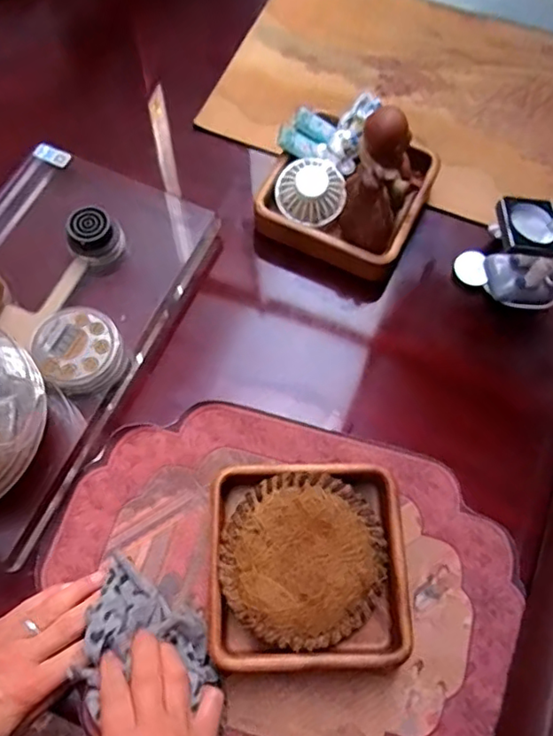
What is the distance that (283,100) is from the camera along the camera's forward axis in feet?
2.124

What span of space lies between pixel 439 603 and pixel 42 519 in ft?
1.076

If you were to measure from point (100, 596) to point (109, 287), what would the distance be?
0.276 metres

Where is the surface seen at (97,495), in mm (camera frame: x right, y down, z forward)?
(-151, 108, 487)

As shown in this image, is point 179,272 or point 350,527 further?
point 179,272

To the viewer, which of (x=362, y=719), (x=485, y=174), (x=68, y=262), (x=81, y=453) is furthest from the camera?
(x=485, y=174)

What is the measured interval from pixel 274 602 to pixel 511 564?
0.199 metres

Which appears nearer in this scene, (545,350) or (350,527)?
(350,527)

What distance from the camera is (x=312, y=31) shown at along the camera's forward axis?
712 millimetres

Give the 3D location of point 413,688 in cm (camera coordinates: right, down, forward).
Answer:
(10.4, 24.4, 43.4)

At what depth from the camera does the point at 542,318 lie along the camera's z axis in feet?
1.973

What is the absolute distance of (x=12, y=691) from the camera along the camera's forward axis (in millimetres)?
391

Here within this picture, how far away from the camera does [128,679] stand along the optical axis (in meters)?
0.387

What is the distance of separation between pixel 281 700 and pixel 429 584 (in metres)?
0.145

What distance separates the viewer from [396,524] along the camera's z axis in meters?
0.449

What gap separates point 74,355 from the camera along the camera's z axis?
1.644 ft

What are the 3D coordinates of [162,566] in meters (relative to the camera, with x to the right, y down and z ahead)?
(-0.092, 0.160, 0.463)

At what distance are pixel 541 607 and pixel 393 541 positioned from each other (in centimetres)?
12.8

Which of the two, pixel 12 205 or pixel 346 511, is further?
pixel 12 205

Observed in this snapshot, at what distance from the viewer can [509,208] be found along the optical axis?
494 mm

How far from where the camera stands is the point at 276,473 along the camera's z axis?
1.481 ft

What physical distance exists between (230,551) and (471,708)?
0.712ft

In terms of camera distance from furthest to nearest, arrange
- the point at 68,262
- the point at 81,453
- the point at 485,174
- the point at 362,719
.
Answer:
the point at 485,174, the point at 68,262, the point at 81,453, the point at 362,719
